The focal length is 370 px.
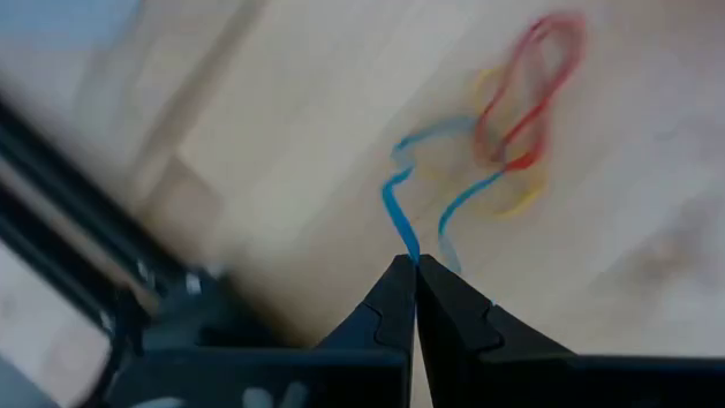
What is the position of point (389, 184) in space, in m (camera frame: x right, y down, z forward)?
(0.015, -0.011, 0.212)

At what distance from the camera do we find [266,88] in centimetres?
21.5

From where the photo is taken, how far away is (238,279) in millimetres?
246

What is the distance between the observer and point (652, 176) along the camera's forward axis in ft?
0.60

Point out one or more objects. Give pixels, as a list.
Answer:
- blue rubber band [401,214]

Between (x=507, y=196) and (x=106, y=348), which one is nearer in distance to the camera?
(x=507, y=196)

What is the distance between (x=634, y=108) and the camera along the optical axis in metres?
0.18

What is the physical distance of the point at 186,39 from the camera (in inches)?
8.59

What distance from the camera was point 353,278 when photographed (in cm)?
22.8

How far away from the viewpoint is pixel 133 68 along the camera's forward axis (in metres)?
0.23

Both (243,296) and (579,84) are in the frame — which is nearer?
(579,84)

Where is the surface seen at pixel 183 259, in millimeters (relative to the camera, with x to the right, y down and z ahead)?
(-120, 38, 251)

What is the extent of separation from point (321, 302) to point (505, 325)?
0.603 ft

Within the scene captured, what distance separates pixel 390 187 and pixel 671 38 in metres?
0.15

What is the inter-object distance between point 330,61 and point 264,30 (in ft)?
0.14

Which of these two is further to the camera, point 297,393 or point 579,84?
point 579,84

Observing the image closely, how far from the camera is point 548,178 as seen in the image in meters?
0.19

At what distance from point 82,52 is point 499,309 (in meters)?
0.28
